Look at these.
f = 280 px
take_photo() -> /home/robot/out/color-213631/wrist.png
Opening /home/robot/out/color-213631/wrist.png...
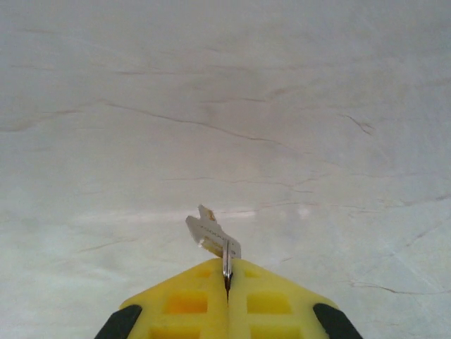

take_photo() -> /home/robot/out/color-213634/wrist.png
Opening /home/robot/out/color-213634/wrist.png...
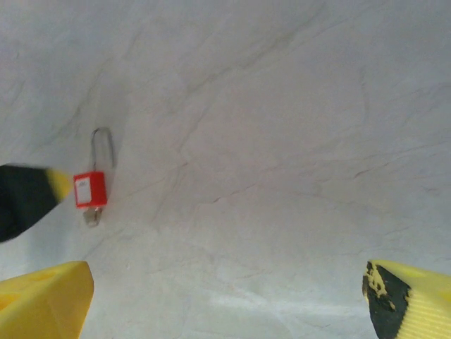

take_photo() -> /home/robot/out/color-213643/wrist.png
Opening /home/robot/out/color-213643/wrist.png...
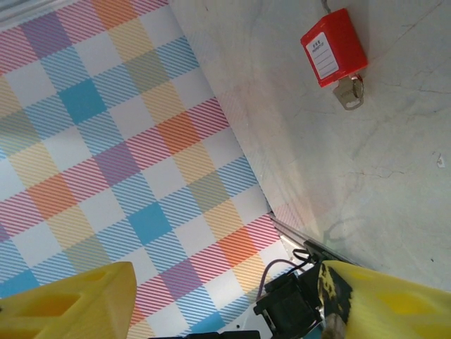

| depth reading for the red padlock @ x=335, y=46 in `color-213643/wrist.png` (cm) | 20.0 |
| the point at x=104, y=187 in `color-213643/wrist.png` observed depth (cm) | 69.8 |
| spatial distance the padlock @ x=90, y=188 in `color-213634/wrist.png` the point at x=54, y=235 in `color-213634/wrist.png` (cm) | 13.8 |
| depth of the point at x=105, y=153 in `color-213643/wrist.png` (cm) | 69.5 |
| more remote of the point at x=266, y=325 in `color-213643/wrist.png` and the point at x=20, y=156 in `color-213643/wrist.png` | point at x=20, y=156 in `color-213643/wrist.png` |
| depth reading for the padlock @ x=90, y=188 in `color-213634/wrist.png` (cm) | 35.4 |
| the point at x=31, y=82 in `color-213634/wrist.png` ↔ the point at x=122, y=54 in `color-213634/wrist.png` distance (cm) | 20.6 |
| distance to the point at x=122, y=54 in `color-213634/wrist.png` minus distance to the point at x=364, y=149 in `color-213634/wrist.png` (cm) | 12.3 |
